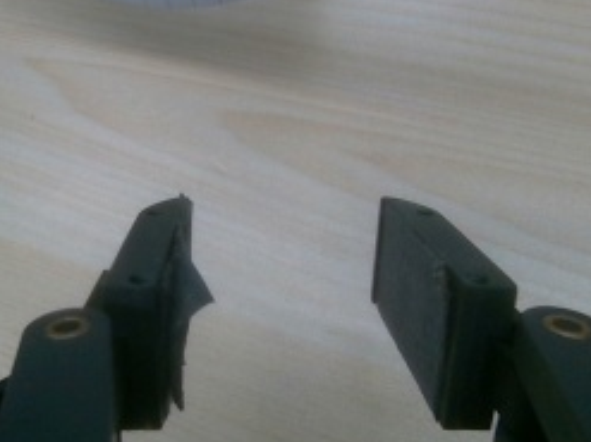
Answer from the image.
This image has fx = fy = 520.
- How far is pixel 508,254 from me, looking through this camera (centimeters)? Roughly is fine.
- 16 cm
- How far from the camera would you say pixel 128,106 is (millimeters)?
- 184 mm
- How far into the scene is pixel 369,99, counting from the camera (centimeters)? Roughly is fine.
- 18 cm
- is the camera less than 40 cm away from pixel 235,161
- yes
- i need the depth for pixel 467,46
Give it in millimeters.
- 185 mm
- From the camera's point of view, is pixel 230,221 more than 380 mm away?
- no
